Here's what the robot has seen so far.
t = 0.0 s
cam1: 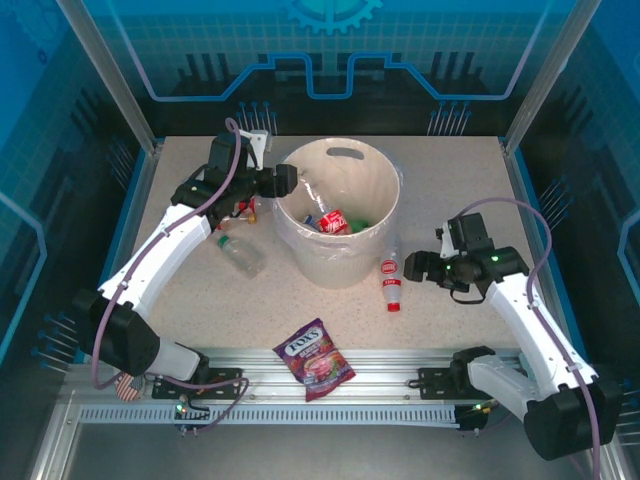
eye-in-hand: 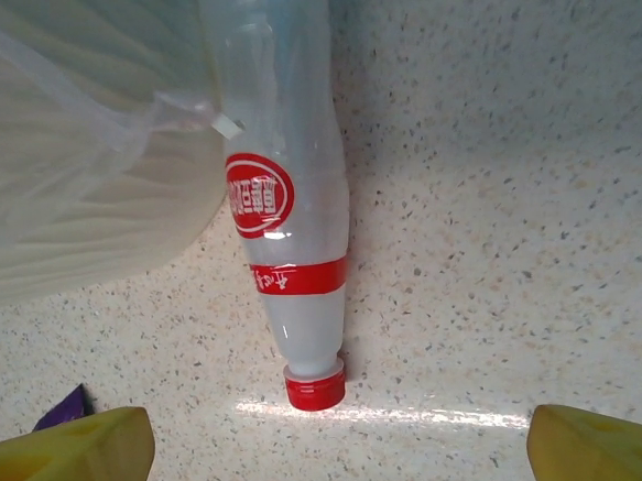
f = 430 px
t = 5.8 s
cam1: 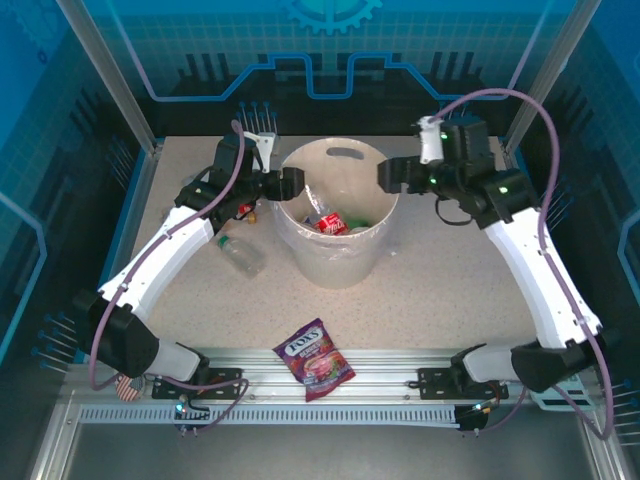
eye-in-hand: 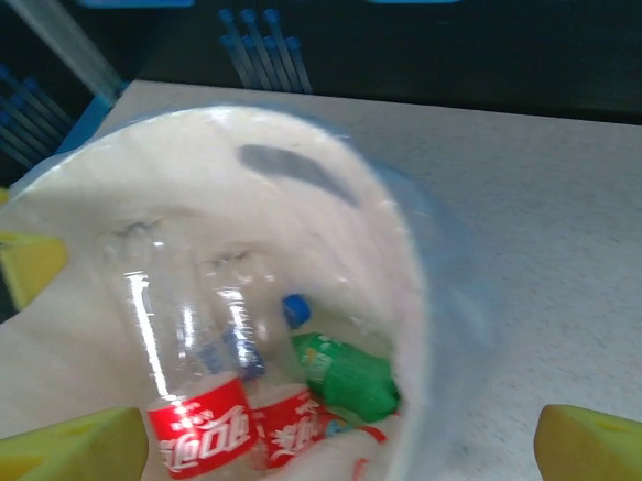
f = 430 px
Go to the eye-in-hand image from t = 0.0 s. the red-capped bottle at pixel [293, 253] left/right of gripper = left
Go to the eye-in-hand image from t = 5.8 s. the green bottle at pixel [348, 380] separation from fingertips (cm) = 32
